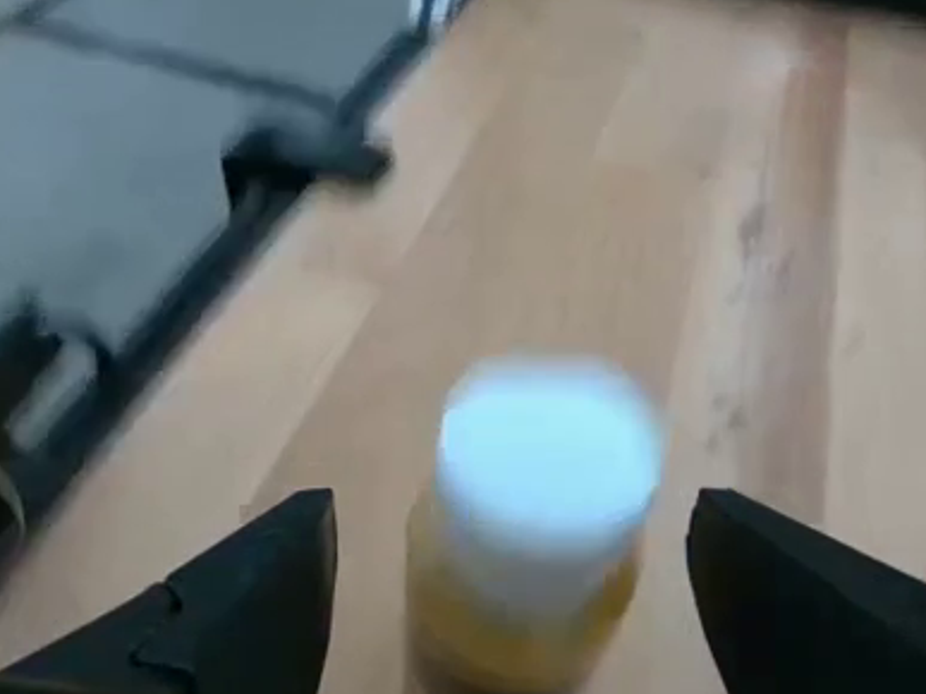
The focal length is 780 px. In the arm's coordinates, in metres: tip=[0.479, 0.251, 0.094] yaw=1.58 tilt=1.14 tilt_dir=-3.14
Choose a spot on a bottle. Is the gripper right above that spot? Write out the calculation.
Bottle: pixel (551, 448)
Spot straight below the gripper: (508, 515)
Gap right in the image: about 0.003 m
Gap up in the image: about -0.003 m
Image right, in the arm's axes = (cos(yaw), sin(yaw)) = (cos(1.58), sin(1.58)) = (-0.009, 1.000)
Image up, in the arm's axes = (-sin(yaw), cos(yaw)) = (-1.000, -0.009)
Move = gap right * image right + gap up * image up = 0.003 * (-0.009, 1.000) + (-0.003) * (-1.000, -0.009) = (0.003, 0.003) m
Target = tip + move = (0.479, 0.251) + (0.003, 0.003) = (0.482, 0.254) m
Distance to move = sqrt(0.003^2 + 0.003^2) = 0.004 m
Lined up (within 0.02 m)? 0.004 < 0.02, so yes
